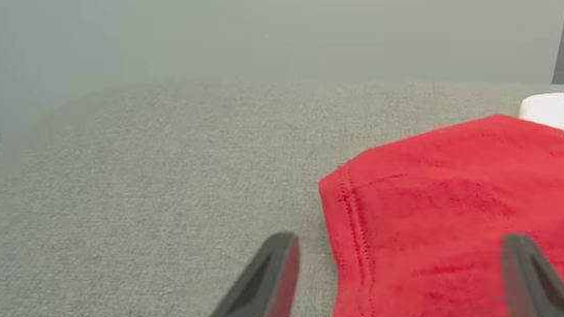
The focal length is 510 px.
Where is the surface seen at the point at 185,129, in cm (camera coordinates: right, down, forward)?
(-7.3, -2.2, 42.1)

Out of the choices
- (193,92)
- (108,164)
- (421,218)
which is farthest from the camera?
(193,92)

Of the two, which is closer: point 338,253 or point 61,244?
point 338,253

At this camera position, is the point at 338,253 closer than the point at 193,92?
Yes

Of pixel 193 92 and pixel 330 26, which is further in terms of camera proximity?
pixel 330 26

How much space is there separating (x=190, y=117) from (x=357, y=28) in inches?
17.16

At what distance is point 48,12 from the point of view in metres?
0.881

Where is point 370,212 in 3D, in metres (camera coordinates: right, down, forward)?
(0.045, 0.026, 0.250)

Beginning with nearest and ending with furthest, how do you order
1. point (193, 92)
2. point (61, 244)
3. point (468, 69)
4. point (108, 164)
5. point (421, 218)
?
point (421, 218)
point (61, 244)
point (108, 164)
point (193, 92)
point (468, 69)

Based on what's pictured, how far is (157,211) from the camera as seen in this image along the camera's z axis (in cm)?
32.0

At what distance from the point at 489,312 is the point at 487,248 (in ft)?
0.099

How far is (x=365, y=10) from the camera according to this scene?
784 millimetres

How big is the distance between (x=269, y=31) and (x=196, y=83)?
1.089 ft

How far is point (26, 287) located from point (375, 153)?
194mm

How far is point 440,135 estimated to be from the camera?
0.274 m

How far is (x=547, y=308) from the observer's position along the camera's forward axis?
0.074m

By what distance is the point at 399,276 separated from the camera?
215 millimetres

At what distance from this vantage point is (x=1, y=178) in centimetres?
39.6

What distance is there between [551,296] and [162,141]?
0.355 meters

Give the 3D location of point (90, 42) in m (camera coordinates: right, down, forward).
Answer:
(-0.296, -0.180, 0.893)

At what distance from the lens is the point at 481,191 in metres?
0.237

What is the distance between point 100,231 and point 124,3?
2.026ft

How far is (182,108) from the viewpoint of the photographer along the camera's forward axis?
0.460 m
